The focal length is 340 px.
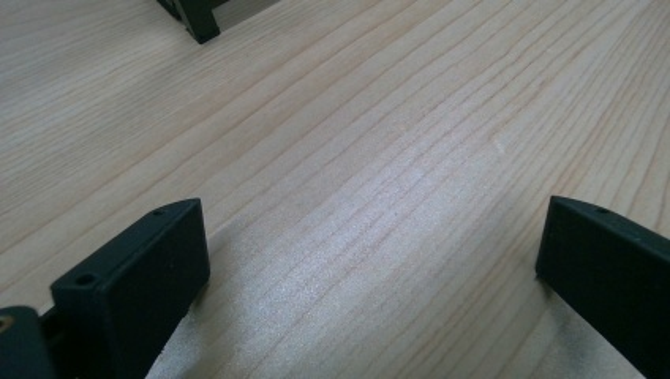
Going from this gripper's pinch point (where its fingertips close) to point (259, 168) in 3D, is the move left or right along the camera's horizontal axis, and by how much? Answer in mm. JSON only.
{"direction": "left", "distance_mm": 35}

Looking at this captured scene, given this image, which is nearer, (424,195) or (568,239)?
(568,239)

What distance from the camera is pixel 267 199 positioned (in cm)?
11.1

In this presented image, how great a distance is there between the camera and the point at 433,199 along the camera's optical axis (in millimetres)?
110

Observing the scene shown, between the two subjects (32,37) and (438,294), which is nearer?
(438,294)

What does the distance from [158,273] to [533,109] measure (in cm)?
13.1

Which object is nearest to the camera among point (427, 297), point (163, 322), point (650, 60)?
point (163, 322)

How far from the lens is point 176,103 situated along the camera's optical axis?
130 mm

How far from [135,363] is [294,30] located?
134 mm

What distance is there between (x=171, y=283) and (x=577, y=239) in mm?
88

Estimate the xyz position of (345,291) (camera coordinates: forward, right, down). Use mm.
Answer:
(97, 3, 29)

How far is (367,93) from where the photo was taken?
0.429ft

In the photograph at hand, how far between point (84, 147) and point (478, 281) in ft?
0.46

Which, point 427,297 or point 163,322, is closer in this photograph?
point 163,322

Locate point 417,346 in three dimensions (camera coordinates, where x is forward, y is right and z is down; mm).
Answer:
(90, 22, 41)

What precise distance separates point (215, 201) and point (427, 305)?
7.2 cm

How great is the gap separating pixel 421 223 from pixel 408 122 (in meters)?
0.04

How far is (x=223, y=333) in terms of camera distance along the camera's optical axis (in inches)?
3.63

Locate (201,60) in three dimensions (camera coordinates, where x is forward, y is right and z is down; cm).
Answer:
(14.1, -5.5, -5.3)

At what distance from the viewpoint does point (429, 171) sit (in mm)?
115

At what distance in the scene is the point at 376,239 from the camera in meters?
0.10

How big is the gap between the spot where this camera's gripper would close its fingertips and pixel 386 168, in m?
0.02

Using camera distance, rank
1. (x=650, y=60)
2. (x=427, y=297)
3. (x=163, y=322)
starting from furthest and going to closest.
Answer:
(x=650, y=60)
(x=427, y=297)
(x=163, y=322)

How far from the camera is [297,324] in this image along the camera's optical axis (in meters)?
0.09

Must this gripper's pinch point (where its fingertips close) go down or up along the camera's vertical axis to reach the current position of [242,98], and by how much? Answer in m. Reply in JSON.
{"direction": "up", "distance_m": 0.042}

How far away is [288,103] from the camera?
12.9 centimetres

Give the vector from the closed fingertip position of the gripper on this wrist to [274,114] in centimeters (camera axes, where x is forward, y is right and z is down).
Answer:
(1.3, -3.2, -3.5)
